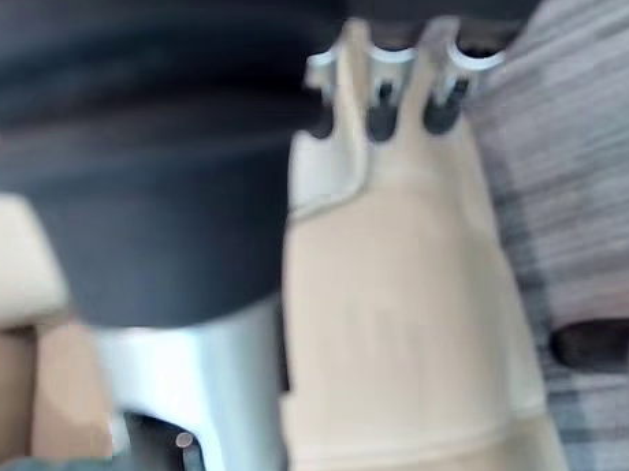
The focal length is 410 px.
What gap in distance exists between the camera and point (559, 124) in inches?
24.09

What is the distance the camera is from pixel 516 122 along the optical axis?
2.142 feet

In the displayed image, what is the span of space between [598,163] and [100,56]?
26.83 inches

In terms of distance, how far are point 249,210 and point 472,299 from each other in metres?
0.31

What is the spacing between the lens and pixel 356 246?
1.079 feet

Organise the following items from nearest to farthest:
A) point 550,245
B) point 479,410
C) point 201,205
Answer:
1. point 201,205
2. point 479,410
3. point 550,245

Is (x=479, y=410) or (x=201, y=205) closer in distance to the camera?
(x=201, y=205)

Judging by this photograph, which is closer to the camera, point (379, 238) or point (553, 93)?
point (379, 238)

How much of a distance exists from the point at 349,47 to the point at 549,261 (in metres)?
0.45

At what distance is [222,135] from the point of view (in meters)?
0.04

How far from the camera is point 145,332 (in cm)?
4.6

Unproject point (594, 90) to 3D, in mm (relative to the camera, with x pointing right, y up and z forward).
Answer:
(406, 211, 592)

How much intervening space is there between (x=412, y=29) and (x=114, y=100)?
0.340 ft

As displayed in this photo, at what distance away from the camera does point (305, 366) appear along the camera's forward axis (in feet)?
1.06

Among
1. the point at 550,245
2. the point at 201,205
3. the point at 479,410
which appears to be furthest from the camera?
the point at 550,245

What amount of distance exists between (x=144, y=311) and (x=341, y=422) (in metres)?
0.28

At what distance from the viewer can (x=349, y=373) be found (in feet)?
0.99

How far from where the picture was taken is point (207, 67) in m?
0.04

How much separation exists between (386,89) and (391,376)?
20.6 centimetres

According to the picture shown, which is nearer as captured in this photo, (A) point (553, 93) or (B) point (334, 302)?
(B) point (334, 302)

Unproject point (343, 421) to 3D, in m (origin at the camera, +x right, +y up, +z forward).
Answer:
(0.021, -0.132, 0.295)

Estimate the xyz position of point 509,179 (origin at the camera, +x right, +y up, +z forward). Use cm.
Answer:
(30.5, 8.8, 64.2)

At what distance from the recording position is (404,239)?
0.32 m
